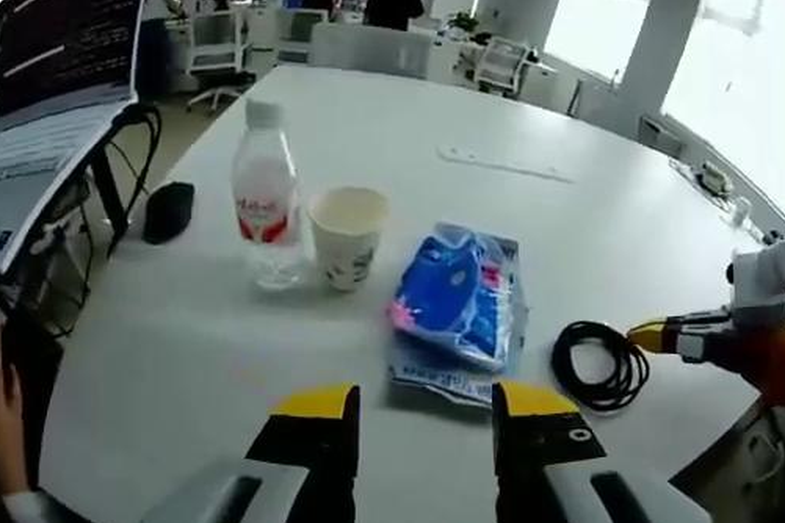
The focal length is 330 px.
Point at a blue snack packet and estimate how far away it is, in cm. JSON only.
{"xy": [456, 299], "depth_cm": 29.0}
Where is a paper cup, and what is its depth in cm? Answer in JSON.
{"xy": [348, 234], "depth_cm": 25.0}
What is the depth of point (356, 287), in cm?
30.7
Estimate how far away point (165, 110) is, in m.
2.09
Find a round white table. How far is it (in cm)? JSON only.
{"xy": [574, 204], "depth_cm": 57.2}
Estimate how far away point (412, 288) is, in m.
0.30
